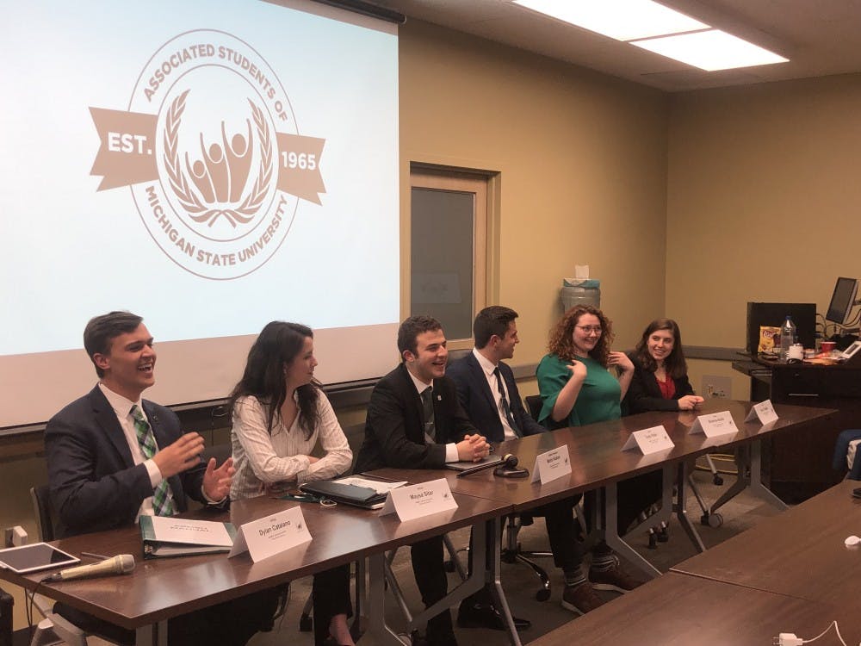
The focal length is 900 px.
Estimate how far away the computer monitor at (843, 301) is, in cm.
593.8
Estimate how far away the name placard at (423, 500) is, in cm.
256.2
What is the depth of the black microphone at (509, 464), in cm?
309.0
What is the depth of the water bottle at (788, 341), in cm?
570.3
